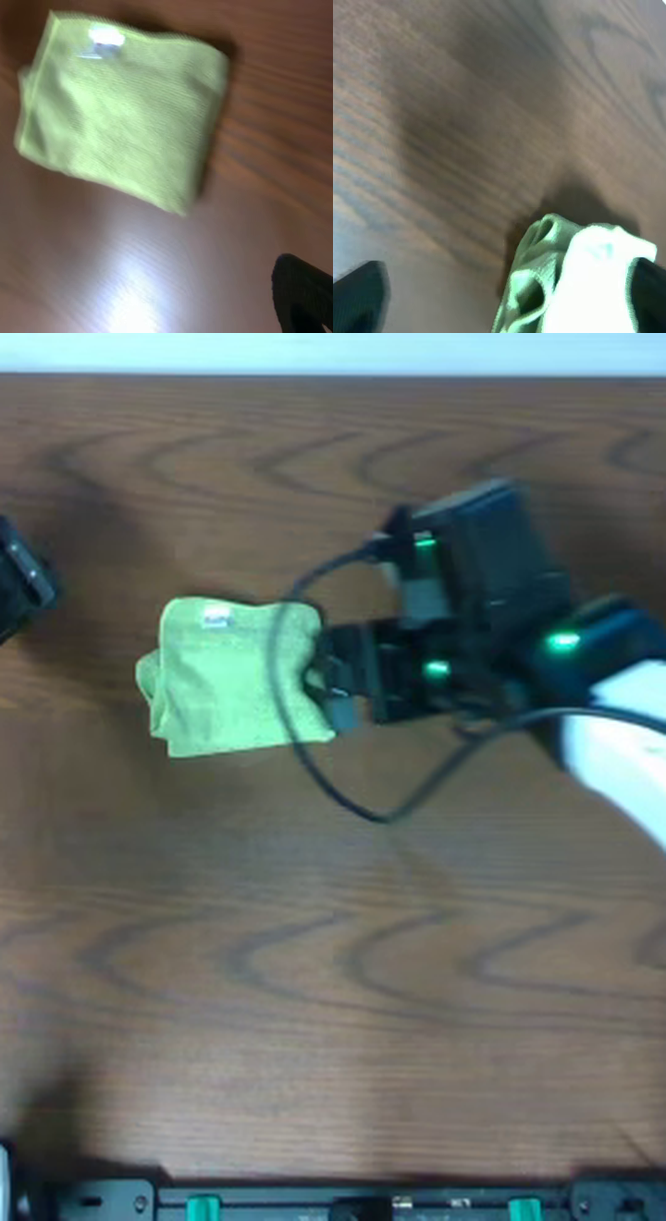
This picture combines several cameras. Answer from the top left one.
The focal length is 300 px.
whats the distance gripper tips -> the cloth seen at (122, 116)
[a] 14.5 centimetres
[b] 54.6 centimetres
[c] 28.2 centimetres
a
